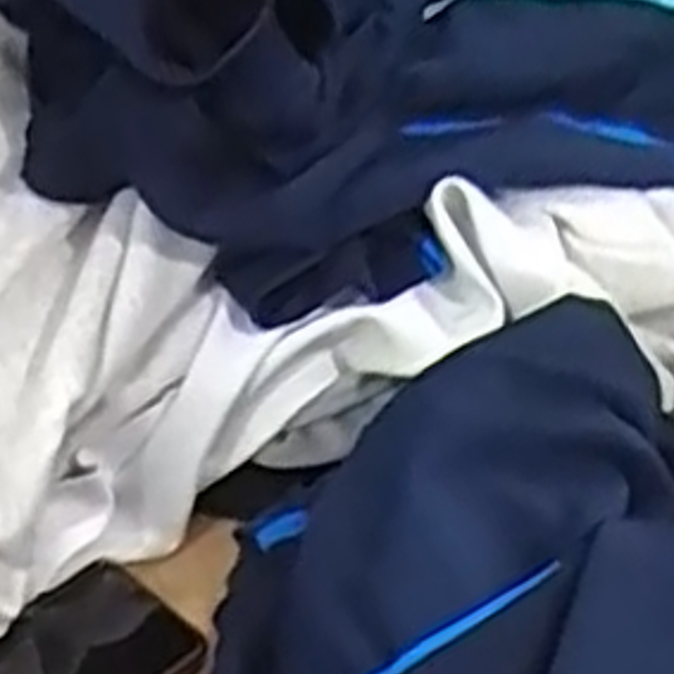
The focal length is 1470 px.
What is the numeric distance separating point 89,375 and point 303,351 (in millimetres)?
112

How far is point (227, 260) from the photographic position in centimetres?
73.3

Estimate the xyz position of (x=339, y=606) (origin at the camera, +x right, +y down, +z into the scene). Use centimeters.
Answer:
(0.0, 9.8, 55.3)

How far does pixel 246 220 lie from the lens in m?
0.708

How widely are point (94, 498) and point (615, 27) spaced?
0.378 metres

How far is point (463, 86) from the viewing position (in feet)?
2.534

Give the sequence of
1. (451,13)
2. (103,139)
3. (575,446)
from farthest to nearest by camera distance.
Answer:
(451,13) > (103,139) > (575,446)

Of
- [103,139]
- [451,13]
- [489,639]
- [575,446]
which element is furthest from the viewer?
[451,13]

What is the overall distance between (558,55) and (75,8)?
0.286 m

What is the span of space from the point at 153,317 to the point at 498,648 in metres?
0.271

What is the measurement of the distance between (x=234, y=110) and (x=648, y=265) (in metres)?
0.225

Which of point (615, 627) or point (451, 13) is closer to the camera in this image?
point (615, 627)

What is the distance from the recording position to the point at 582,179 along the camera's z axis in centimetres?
79.4

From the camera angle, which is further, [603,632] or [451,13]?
[451,13]

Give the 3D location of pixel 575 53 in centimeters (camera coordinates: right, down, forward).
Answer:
(12.9, -15.4, 80.6)

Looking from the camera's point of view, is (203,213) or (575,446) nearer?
(575,446)

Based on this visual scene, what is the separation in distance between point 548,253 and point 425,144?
3.29 inches

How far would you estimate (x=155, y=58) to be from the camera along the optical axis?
668 millimetres

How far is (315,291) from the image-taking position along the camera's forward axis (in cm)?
72.0

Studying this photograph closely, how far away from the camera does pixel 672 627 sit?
533 mm

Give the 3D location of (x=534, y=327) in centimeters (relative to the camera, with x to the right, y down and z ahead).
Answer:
(8.7, -0.5, 66.9)

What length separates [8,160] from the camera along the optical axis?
2.297 feet

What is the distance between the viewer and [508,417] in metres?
0.600
